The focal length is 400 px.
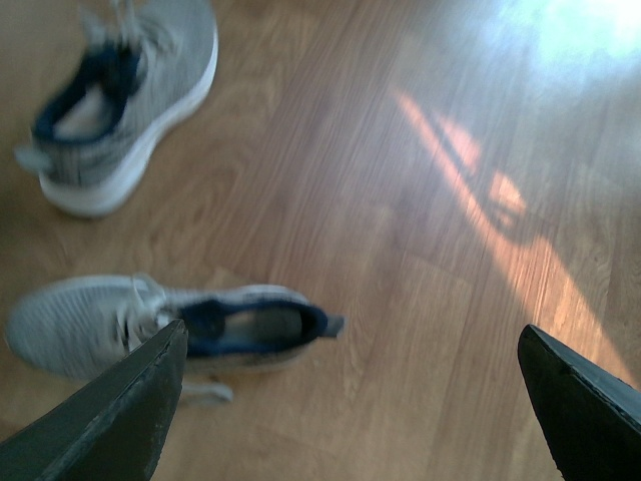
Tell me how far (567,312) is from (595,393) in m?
0.574

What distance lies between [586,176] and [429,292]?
357 millimetres

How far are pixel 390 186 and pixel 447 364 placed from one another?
232 millimetres

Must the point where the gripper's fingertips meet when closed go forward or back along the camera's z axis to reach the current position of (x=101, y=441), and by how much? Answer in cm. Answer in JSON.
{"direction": "back", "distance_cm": 3.4}

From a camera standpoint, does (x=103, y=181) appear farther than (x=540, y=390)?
Yes

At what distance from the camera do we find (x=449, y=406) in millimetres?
479

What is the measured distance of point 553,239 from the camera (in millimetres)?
582

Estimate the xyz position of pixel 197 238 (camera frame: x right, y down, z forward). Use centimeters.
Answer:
(-13.1, -0.7, 42.5)

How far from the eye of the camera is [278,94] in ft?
1.594

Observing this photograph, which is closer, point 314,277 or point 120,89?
point 120,89

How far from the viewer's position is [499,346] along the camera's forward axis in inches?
20.35

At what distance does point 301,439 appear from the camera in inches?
16.53

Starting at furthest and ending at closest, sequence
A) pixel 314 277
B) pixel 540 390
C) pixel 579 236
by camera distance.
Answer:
pixel 579 236 > pixel 314 277 > pixel 540 390

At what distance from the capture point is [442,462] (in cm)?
46.2

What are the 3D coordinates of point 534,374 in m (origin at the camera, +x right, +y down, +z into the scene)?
(0.050, 0.030, 0.093)

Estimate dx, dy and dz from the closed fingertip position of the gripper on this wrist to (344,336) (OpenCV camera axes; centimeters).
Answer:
(1.9, 8.1, 35.6)

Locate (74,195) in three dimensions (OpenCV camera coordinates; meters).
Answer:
(-0.226, -0.045, 0.363)

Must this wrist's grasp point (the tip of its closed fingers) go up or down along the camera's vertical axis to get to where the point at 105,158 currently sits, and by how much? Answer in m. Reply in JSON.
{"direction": "up", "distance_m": 0.100}

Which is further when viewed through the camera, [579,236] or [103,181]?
[579,236]

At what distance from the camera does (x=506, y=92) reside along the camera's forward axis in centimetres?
61.0

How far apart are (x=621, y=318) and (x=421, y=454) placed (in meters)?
0.380

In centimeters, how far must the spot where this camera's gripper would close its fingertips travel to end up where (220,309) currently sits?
24.0

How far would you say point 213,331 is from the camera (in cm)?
32.7

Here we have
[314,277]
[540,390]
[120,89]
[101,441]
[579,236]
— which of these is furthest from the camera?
[579,236]

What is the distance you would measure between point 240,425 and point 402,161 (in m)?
0.369

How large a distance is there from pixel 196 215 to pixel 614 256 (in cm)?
61.7

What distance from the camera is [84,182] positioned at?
35.6 centimetres
